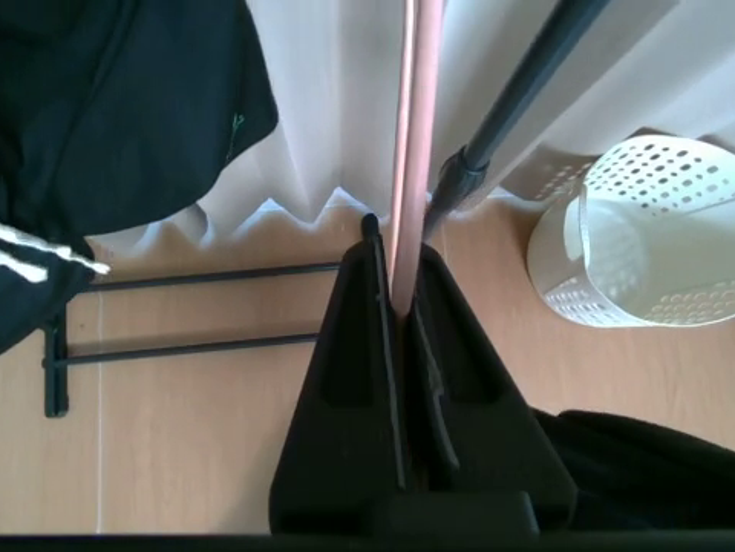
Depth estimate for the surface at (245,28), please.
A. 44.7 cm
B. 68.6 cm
A
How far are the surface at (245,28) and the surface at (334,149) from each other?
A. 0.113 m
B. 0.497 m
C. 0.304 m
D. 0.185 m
B
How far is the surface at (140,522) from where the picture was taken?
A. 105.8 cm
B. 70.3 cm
A
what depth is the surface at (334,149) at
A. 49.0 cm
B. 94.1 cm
B
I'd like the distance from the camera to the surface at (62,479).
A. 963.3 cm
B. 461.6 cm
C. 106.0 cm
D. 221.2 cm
C
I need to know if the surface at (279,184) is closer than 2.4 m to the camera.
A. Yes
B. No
A
